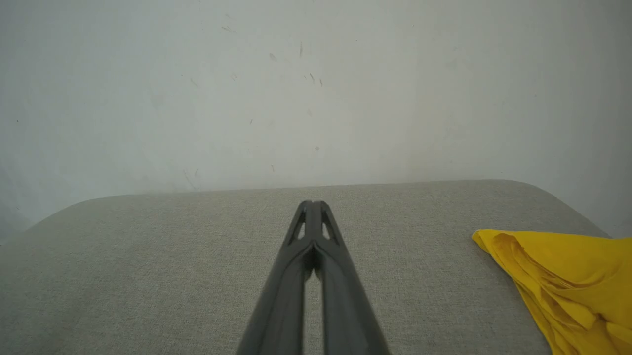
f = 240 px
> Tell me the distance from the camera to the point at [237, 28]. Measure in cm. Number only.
50.1
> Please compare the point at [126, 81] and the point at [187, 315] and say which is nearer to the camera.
point at [187, 315]
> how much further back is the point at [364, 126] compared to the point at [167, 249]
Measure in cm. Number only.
21.6
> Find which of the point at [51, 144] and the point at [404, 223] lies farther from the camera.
point at [51, 144]
